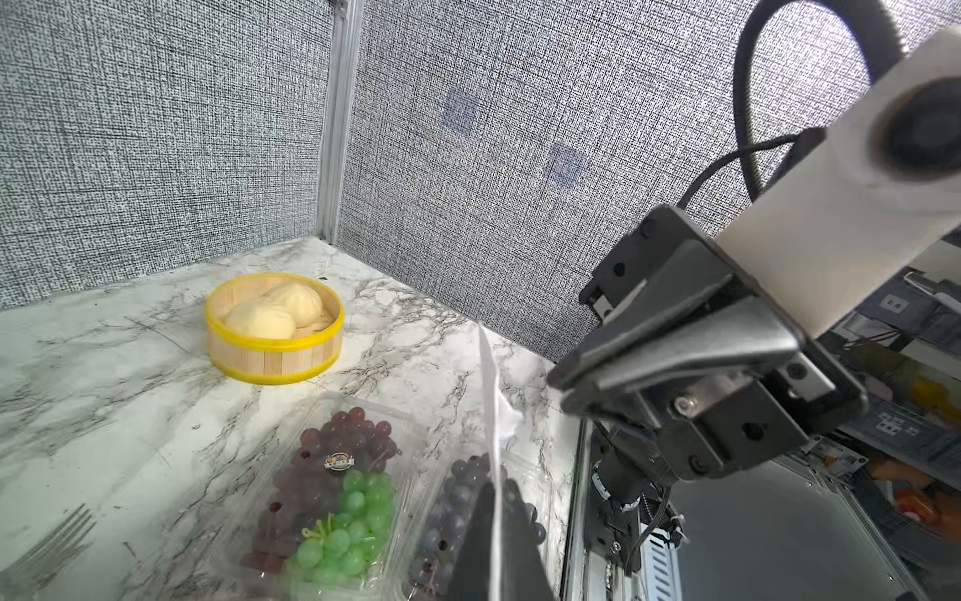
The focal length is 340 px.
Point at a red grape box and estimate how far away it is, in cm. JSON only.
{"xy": [312, 539], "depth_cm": 25.6}
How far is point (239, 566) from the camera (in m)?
0.239
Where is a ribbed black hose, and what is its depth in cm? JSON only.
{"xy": [869, 30], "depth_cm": 8.9}
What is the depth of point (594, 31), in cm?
55.0
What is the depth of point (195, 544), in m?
0.279
